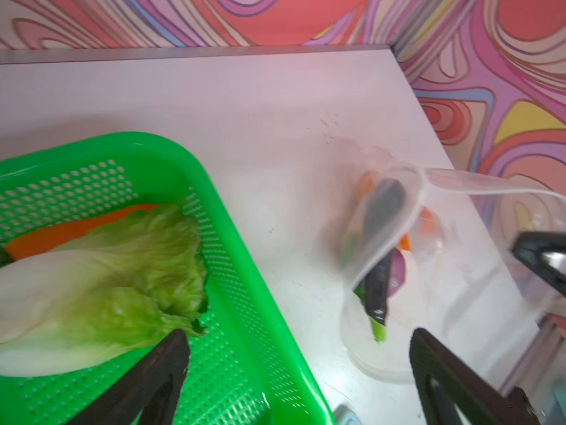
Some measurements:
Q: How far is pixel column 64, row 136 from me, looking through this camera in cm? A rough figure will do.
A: Depth: 31 centimetres.
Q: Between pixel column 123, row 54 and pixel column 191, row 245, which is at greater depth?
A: It would be pixel column 123, row 54.
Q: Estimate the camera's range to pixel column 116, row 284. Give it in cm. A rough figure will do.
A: Roughly 20 centimetres from the viewpoint.
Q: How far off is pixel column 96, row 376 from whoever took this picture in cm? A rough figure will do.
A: Maybe 25 centimetres.
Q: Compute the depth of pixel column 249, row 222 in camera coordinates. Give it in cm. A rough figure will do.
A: Around 35 centimetres.
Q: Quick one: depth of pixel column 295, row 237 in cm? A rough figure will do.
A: Somewhere near 37 centimetres.
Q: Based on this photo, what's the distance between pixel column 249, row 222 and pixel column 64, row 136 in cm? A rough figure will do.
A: I get 25 centimetres.
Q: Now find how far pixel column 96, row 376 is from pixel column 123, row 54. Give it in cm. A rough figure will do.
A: About 40 centimetres apart.
